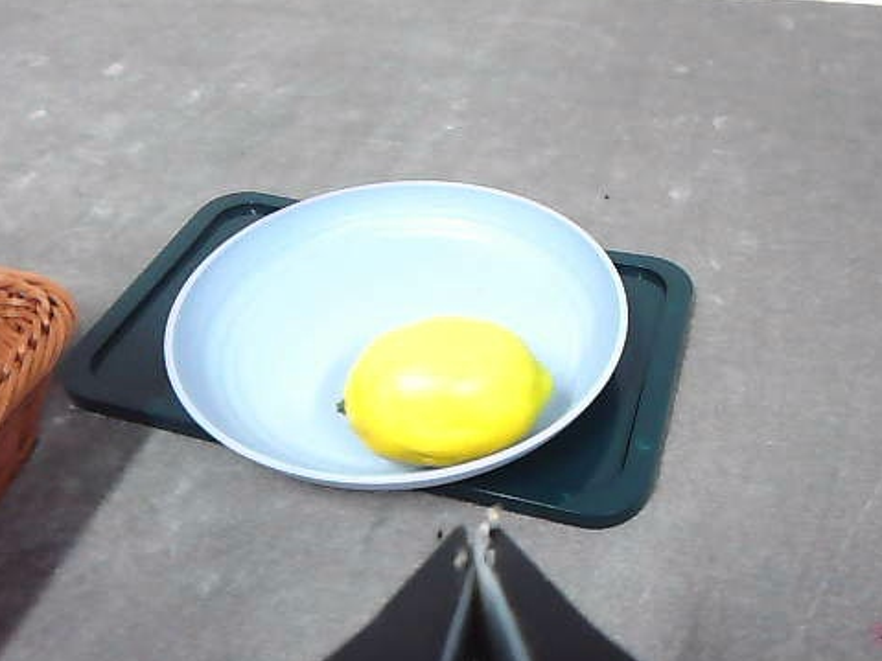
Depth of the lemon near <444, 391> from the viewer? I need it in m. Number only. 0.29
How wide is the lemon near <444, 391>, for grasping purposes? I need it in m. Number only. 0.07
